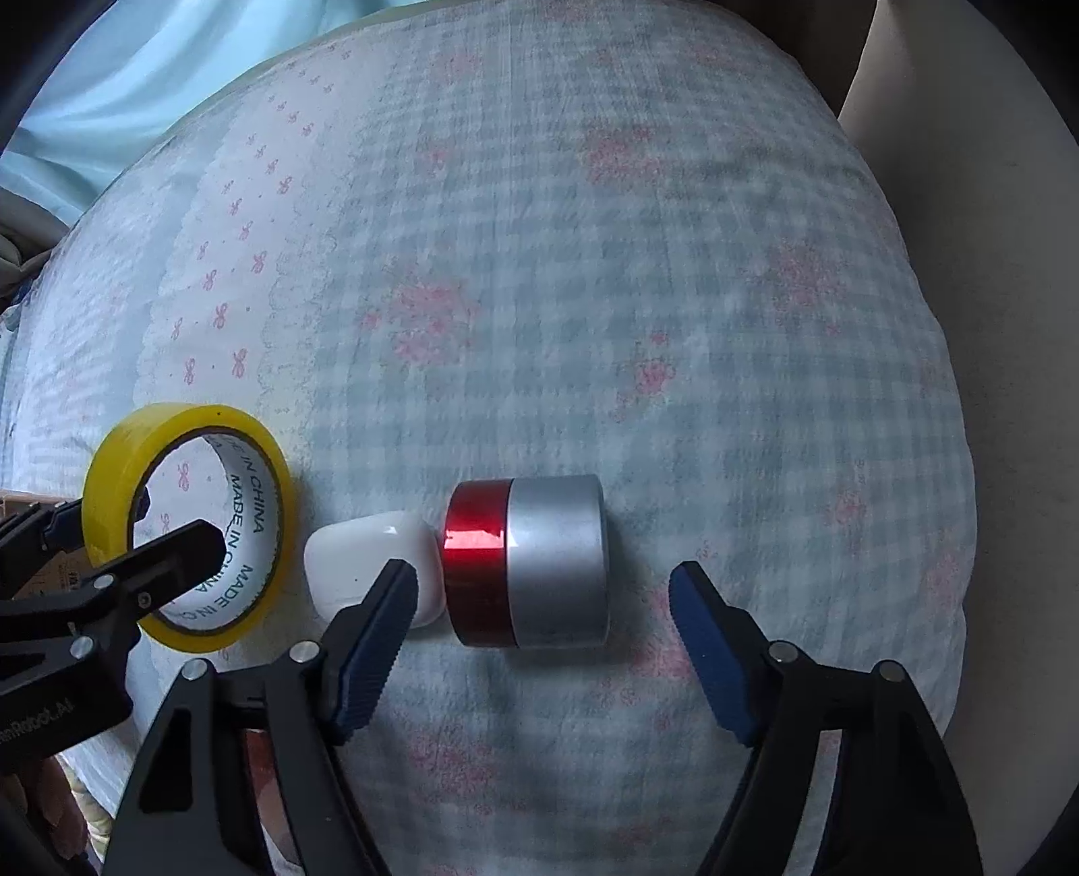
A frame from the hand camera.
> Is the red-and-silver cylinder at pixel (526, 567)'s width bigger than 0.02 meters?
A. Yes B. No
A
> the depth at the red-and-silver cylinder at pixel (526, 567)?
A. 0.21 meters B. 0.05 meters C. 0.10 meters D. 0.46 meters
C
